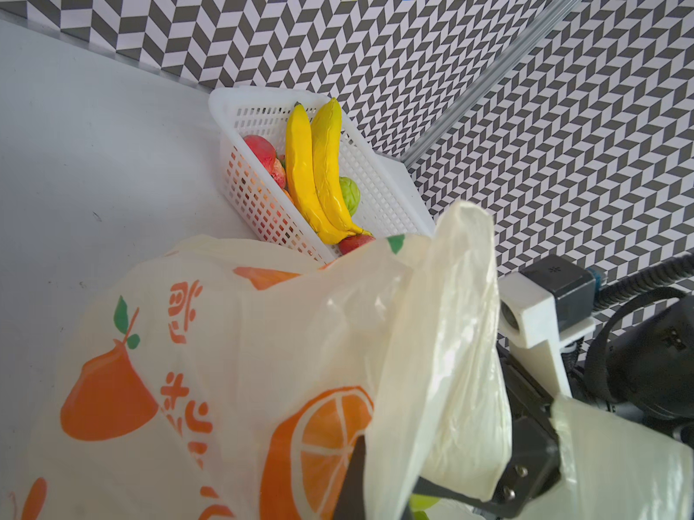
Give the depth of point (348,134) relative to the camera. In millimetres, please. 511 millimetres
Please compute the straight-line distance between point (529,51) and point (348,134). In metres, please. 0.547 metres
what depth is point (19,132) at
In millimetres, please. 297 millimetres
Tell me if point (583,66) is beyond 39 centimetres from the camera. Yes
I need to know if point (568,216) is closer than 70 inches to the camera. Yes
